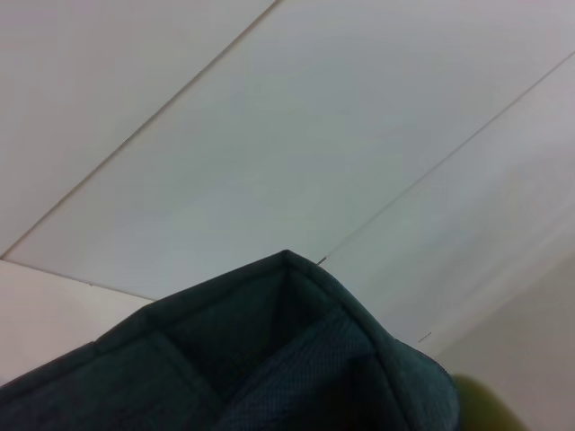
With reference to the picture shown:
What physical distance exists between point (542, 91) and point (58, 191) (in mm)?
570

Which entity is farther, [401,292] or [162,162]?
[401,292]

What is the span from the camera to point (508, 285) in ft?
4.74

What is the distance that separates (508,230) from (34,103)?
916 millimetres

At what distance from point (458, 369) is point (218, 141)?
1.43 m

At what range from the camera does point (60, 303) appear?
1.464 ft

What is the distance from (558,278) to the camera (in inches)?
63.53

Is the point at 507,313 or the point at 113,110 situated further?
the point at 507,313

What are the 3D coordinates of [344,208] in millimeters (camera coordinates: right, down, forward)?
(73, -11, 638)

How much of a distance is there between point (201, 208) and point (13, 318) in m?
0.18

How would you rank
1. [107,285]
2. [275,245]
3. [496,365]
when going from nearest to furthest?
[107,285] < [275,245] < [496,365]

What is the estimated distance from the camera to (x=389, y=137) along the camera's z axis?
571 mm

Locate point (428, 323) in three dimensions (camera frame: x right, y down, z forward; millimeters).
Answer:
(340, 247, 1282)

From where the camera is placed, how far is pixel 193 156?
1.438 feet

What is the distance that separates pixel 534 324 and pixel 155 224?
1444 millimetres

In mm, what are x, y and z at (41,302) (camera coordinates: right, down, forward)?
(-185, 65, 427)

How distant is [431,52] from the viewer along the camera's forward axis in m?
0.50

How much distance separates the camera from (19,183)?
372mm

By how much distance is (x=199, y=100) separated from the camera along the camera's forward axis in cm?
39.8

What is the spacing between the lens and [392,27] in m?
0.45

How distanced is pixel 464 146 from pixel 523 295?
1115 mm

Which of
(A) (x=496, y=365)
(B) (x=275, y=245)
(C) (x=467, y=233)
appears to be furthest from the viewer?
(A) (x=496, y=365)

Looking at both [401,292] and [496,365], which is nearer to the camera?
[401,292]
